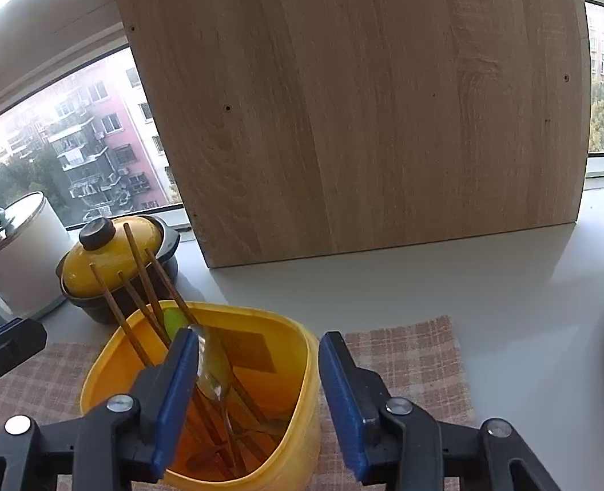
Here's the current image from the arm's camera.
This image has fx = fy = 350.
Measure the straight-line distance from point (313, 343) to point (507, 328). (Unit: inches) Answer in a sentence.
The distance of point (313, 343) from point (507, 328) is about 9.9 inches.
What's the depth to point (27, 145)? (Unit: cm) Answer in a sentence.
The camera sees point (27, 145) at a depth of 48.5 centimeters.
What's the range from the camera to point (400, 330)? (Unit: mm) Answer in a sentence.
The depth of point (400, 330) is 345 millimeters.
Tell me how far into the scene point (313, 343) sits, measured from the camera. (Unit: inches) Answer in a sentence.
The range from the camera to point (313, 343) is 7.5 inches.
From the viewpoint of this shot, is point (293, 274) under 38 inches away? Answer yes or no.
Yes
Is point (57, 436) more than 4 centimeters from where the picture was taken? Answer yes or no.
Yes
